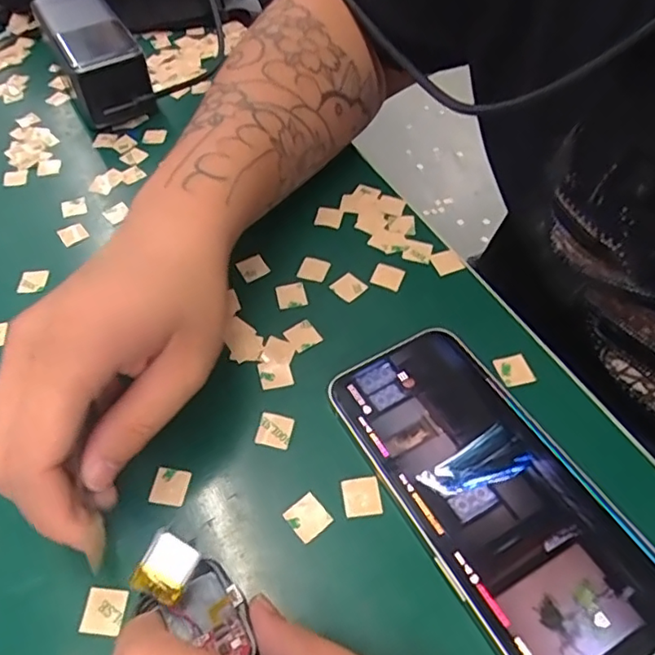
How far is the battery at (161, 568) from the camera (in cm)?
21.2
